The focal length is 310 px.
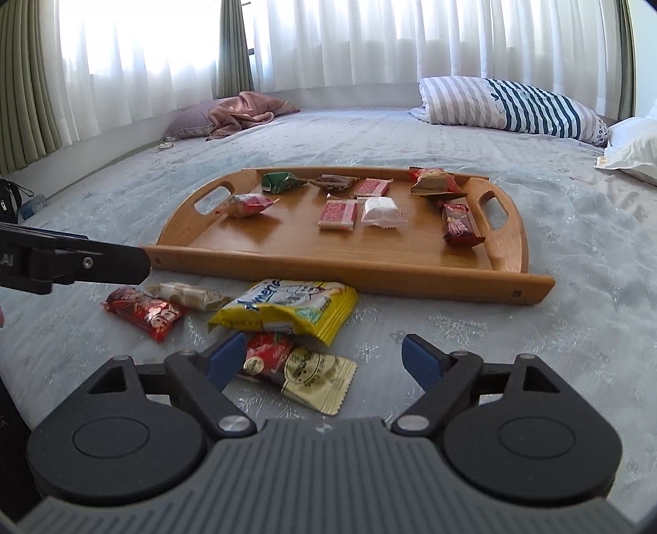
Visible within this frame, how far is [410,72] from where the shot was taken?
133.9 cm

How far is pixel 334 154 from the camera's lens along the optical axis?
0.573 meters

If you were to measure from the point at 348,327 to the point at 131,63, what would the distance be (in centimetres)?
138.2

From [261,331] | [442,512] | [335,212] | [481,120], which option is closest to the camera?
[442,512]

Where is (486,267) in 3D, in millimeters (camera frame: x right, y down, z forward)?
(134, 5, 231)

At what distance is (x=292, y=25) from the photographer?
134.3cm

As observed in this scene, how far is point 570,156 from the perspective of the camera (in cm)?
64.6

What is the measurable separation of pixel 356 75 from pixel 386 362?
1.653 m

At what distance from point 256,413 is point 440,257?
0.621 ft

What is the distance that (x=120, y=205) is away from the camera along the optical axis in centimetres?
46.3

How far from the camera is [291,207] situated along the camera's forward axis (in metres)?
0.357

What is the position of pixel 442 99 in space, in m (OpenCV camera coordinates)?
(0.432, -0.606, 0.966)

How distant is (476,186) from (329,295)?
0.264 meters

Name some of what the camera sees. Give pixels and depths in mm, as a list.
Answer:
- cream packet [299, 369]: 157 mm
- yellow pack [287, 308]: 179 mm

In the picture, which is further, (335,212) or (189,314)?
(335,212)

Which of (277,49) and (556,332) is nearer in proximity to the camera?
(556,332)

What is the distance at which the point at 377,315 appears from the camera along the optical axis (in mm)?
204

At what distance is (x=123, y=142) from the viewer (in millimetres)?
1025
